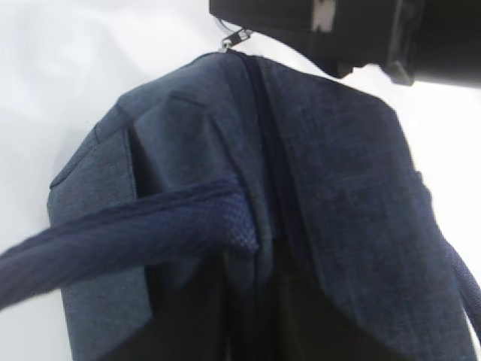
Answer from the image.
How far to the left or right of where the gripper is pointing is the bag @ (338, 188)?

2.5 cm right.

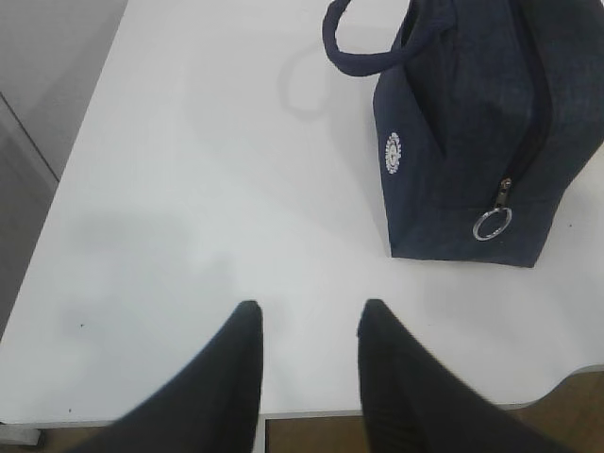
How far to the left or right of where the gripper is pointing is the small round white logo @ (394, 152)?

7.3 cm right.

